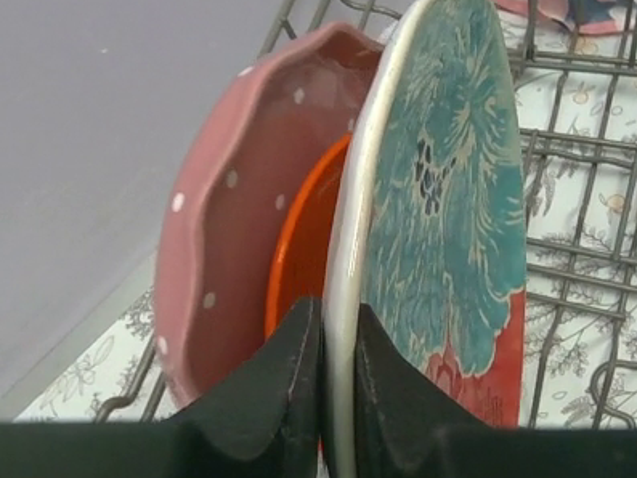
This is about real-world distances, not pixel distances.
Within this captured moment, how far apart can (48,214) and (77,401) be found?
0.12 m

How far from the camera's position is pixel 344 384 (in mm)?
119

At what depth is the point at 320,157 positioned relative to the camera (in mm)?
259

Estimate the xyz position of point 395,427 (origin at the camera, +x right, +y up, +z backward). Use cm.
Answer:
(0.9, -2.3, -7.5)

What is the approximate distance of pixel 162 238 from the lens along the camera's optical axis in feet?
0.68

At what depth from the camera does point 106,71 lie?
0.34 metres

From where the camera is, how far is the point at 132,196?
40.4 centimetres

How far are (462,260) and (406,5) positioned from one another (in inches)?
9.99

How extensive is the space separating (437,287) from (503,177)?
59 mm

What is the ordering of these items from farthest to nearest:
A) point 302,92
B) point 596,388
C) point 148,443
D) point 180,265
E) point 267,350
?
1. point 596,388
2. point 302,92
3. point 180,265
4. point 267,350
5. point 148,443

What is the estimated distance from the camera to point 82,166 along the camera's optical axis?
0.37m

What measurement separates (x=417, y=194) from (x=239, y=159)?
2.48 inches

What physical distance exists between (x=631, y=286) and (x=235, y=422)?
0.29m

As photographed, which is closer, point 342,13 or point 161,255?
point 161,255

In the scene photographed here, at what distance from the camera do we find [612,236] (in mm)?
339

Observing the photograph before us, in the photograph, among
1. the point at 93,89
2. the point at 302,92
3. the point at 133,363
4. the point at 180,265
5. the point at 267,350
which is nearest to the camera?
the point at 267,350

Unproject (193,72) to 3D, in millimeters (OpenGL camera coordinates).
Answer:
(-74, 99, -378)

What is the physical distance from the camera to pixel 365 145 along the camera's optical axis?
0.13 meters

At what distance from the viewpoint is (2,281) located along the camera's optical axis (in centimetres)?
37.5

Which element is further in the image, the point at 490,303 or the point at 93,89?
the point at 93,89

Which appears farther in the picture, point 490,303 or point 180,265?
point 490,303

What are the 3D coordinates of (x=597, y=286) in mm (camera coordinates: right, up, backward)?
(150, -25, -331)

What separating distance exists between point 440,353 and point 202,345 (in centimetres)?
8.3
